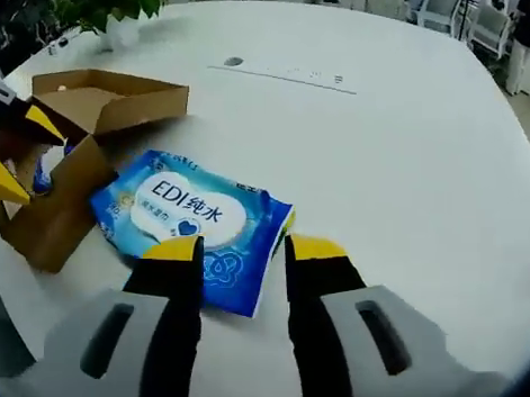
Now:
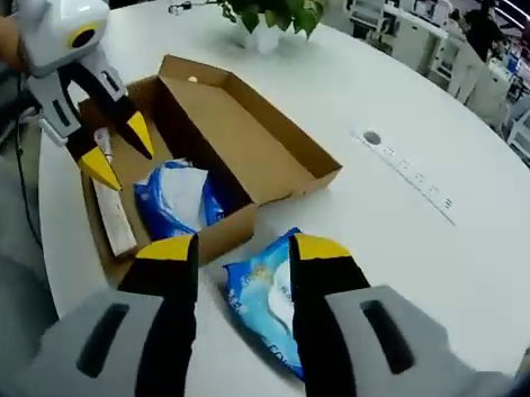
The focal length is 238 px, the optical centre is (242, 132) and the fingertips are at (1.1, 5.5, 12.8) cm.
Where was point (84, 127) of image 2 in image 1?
out of view
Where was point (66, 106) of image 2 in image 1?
out of view
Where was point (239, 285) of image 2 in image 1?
[109, 217]
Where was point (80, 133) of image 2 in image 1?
out of view
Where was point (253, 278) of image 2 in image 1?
[122, 207]
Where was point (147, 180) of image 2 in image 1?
[36, 170]
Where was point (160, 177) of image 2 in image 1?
[41, 162]
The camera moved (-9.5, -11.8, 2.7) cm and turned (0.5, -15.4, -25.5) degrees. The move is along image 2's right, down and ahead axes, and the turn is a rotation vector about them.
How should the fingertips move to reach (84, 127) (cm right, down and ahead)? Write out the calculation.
In image 1: out of view, so can't triangulate
Depth ≈ 17.7 cm
Right of the camera ≈ -14.0 cm
Down from the camera ≈ -0.5 cm
From the fingertips = (right, down, depth) − fingertips = (-14.0, -0.5, 17.7) − (1.1, 5.5, 12.8) = (-15.1, -6.0, 4.9) cm
If I closed now, would that point be between the fingertips? no
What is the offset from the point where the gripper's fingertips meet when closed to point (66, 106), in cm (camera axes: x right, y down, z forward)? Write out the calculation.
In image 1: out of view, so can't triangulate
Depth ≈ 16.5 cm
Right of the camera ≈ -15.4 cm
Down from the camera ≈ -2.3 cm
From the fingertips = (right, down, depth) − fingertips = (-15.4, -2.3, 16.5) − (1.1, 5.5, 12.8) = (-16.5, -7.8, 3.7) cm
If I closed now, would that point be between the fingertips? no
